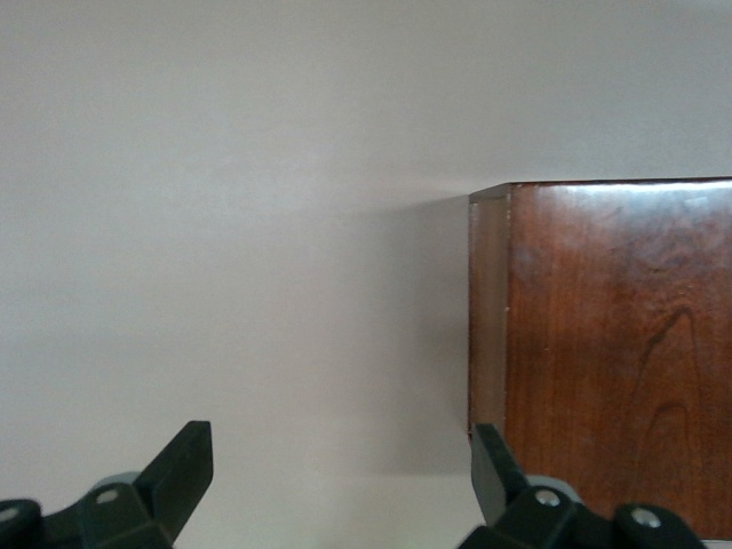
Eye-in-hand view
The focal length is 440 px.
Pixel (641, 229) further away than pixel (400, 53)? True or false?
false
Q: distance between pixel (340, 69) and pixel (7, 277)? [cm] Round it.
57 centimeters
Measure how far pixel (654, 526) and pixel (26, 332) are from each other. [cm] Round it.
80 centimeters
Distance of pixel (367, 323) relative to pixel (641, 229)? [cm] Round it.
36 centimeters
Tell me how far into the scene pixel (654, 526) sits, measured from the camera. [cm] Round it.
9 centimeters
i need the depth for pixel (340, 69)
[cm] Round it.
58 centimeters
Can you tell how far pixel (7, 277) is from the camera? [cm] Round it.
64 centimeters
